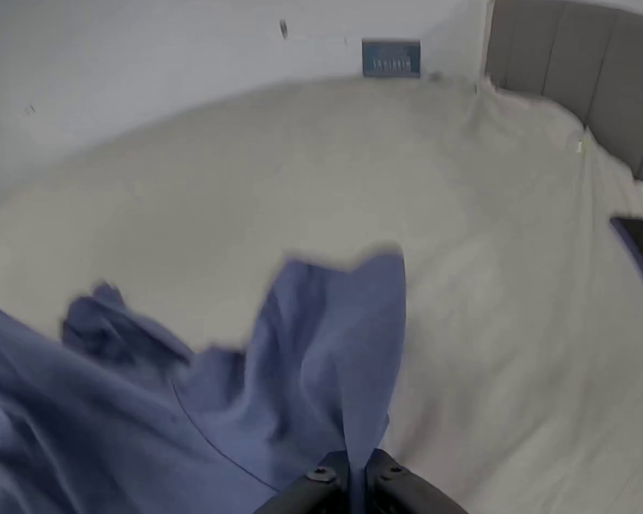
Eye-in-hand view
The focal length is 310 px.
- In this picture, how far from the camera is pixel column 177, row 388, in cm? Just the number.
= 17.7
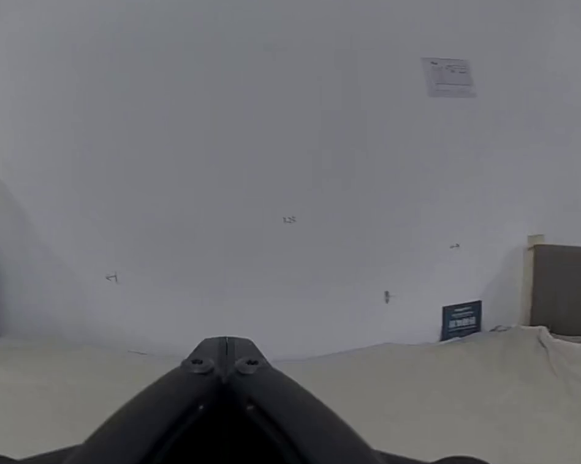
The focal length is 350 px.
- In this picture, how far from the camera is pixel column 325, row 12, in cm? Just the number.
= 115.5
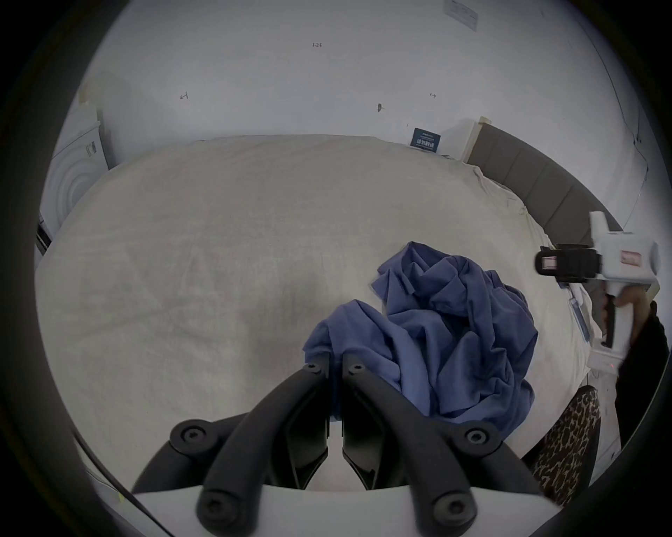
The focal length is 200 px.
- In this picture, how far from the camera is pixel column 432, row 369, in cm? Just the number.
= 16.2
